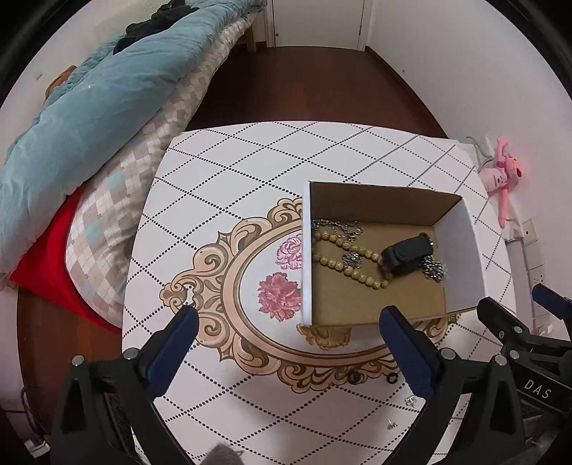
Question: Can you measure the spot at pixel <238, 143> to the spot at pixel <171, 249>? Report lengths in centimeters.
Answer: Around 17.9 cm.

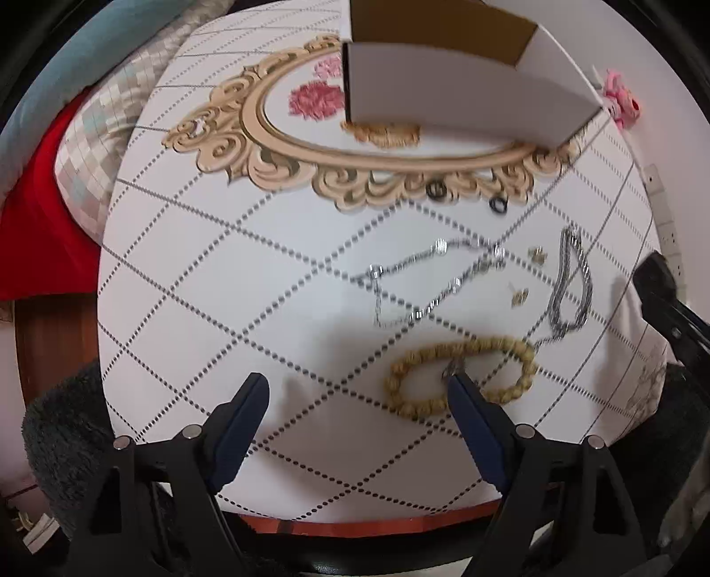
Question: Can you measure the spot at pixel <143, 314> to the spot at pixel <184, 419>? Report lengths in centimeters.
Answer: Around 7.8 cm.

